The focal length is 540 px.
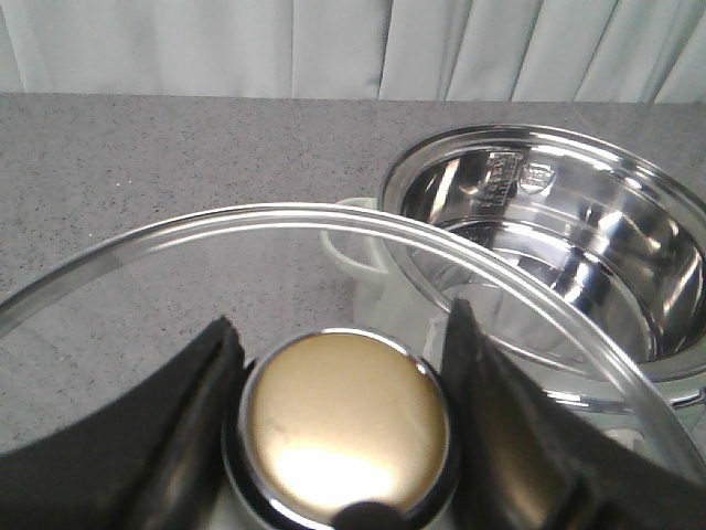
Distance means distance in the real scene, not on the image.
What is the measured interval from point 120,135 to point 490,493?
0.623 m

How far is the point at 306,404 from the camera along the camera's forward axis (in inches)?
3.87

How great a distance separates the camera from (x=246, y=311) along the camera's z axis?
0.446m

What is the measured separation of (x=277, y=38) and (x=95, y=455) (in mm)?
650

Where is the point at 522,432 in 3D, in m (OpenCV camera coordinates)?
(0.026, 0.029, 0.083)

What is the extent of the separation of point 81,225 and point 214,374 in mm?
467

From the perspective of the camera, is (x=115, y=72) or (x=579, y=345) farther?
(x=115, y=72)

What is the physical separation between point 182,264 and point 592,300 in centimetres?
34.6

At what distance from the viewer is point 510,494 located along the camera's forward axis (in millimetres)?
83

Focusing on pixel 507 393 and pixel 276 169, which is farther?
pixel 276 169

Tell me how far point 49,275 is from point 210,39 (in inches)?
21.61

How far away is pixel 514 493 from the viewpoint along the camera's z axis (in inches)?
3.23

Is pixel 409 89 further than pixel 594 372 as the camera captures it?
Yes

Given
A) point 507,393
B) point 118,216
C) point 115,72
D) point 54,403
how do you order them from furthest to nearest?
point 115,72
point 118,216
point 54,403
point 507,393

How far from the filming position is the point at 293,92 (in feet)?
2.337

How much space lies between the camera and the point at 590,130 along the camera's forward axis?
721 millimetres

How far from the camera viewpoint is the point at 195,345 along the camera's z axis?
0.102m

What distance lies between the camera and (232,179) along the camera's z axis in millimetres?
578

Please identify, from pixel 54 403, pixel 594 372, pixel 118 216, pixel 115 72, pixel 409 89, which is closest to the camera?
pixel 594 372

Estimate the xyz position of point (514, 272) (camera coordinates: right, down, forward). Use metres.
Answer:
(0.056, 0.011, 0.191)

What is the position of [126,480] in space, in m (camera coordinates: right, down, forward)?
(-0.027, 0.029, 0.065)

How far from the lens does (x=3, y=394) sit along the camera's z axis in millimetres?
374

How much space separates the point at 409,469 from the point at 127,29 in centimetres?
66.2
